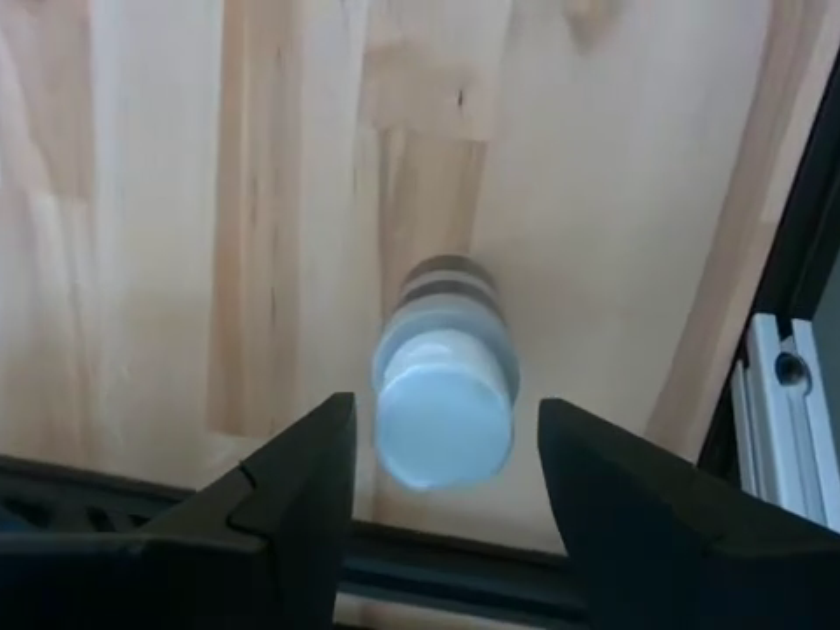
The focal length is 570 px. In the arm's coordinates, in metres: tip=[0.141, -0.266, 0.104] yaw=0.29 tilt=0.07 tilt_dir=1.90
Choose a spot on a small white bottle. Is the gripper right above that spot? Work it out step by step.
Small white bottle: pixel (445, 361)
Where the gripper would land: (449, 419)
Error right in the image: about -0.001 m
Error up in the image: about 0.012 m
Image right, in the arm's axes = (cos(yaw), sin(yaw)) = (cos(0.29), sin(0.29)) = (0.958, 0.286)
Image up, in the arm's axes = (-sin(yaw), cos(yaw)) = (-0.286, 0.958)
Move = error right * image right + error up * image up = -0.001 * (0.958, 0.286) + 0.012 * (-0.286, 0.958) = (-0.004, 0.011) m
Target = tip + move = (0.141, -0.266) + (-0.004, 0.011) = (0.137, -0.255) m
Distance to move = sqrt((-0.004)^2 + 0.011^2) = 0.012 m
Lined up (within 0.02 m)? 0.012 < 0.02, so yes
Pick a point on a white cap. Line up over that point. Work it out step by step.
White cap: pixel (445, 401)
Where the gripper would land: (449, 419)
Error right in the image: about 0.000 m
Error up in the image: about 0.005 m
Image right, in the arm's axes = (cos(yaw), sin(yaw)) = (cos(0.29), sin(0.29)) = (0.958, 0.286)
Image up, in the arm's axes = (-sin(yaw), cos(yaw)) = (-0.286, 0.958)
Move = error right * image right + error up * image up = 0.000 * (0.958, 0.286) + 0.005 * (-0.286, 0.958) = (-0.001, 0.005) m
Target = tip + move = (0.141, -0.266) + (-0.001, 0.005) = (0.140, -0.261) m
Distance to move = sqrt((-0.001)^2 + 0.005^2) = 0.005 m
Lined up already (within 0.02 m)? 0.005 < 0.02, so yes
